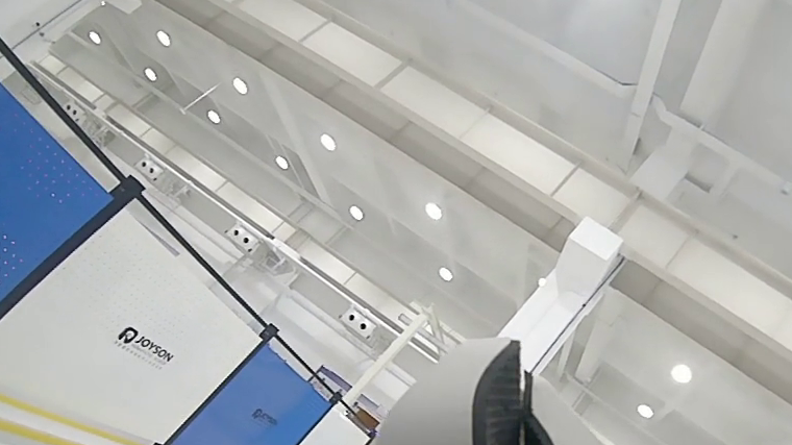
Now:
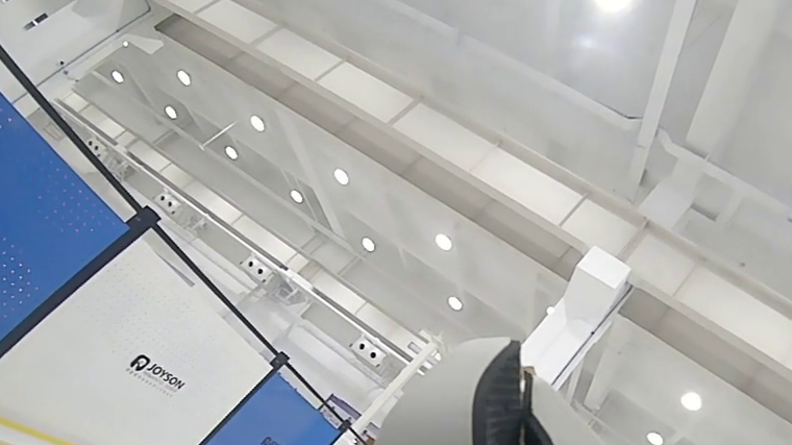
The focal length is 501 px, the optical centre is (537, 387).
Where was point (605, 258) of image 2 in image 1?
[598, 230]
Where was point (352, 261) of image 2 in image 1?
[340, 230]
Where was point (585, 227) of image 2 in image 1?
[577, 197]
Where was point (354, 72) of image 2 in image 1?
[340, 33]
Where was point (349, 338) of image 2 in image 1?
[338, 309]
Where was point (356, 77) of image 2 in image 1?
[342, 38]
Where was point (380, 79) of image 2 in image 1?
[367, 41]
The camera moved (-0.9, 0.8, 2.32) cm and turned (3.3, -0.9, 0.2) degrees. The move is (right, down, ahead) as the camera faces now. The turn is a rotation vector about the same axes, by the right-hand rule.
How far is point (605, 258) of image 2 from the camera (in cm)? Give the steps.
In image 1: (598, 230)
Lens distortion: small
Without the rotation = (598, 230) rotated by (-3.3, 0.9, -0.2) degrees = (604, 261)
Shift in y = 261 - 258 = 3 px, too small to triangulate
Estimated depth ≈ 449.0 cm
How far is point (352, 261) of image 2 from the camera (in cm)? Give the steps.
In image 1: (340, 230)
Lens distortion: small
Without the rotation = (340, 230) rotated by (-3.3, 0.9, -0.2) degrees = (352, 263)
Shift in y = 263 - 261 = 2 px, too small to triangulate
Estimated depth ≈ 742.2 cm
